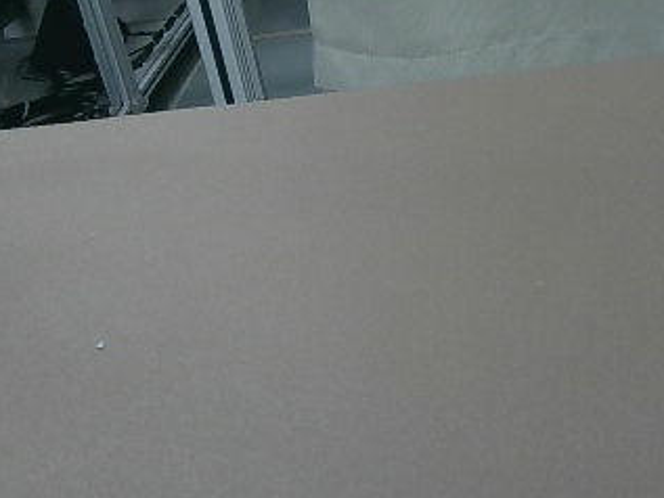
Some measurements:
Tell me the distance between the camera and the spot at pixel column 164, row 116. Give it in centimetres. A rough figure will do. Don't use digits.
Forty-three centimetres.
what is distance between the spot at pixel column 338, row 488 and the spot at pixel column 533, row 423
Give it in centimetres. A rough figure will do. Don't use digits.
Five centimetres.
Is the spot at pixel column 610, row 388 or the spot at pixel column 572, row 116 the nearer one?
The spot at pixel column 610, row 388.
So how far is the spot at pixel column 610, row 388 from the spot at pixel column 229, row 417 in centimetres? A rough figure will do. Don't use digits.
Ten centimetres.
